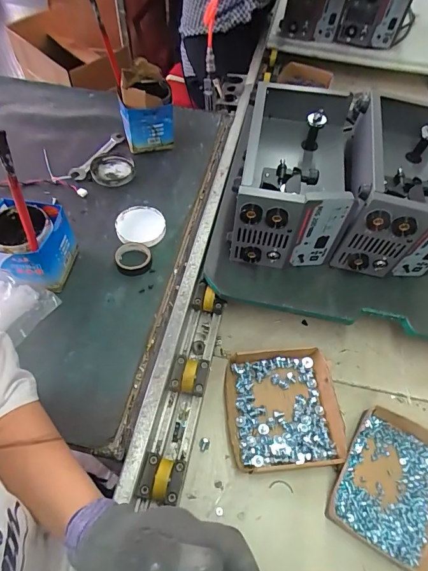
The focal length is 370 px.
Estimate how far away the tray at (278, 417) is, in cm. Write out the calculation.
Endpoints: (285, 350), (285, 470)
Real size ≈ 18.2 cm
Apparent size = 470 - 350 = 120 px
Distance = focal length · real size / apparent size = 370 · 18.2 / 120 = 56.1 cm
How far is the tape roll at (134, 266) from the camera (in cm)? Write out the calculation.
Endpoints: (114, 259), (152, 259)
Real size ≈ 6.3 cm
Apparent size = 152 - 114 = 38 px
Distance = focal length · real size / apparent size = 370 · 6.3 / 38 = 61.3 cm
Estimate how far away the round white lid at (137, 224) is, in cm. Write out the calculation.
Endpoints: (114, 226), (166, 226)
Real size ≈ 9.1 cm
Apparent size = 166 - 114 = 52 px
Distance = focal length · real size / apparent size = 370 · 9.1 / 52 = 64.8 cm
